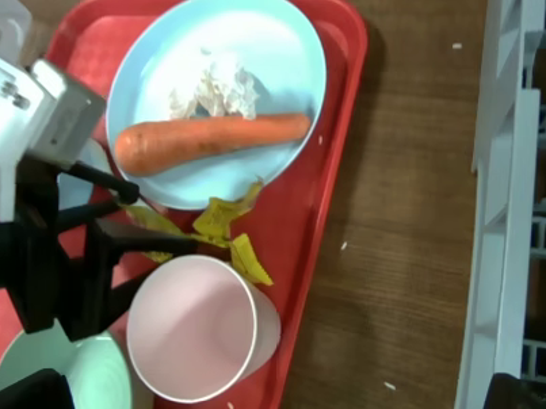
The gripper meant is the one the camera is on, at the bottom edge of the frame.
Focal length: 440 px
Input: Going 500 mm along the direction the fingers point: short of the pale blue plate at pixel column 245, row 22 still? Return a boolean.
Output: false
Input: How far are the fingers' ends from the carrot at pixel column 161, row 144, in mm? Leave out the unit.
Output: 260
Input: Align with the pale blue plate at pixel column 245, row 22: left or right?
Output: left
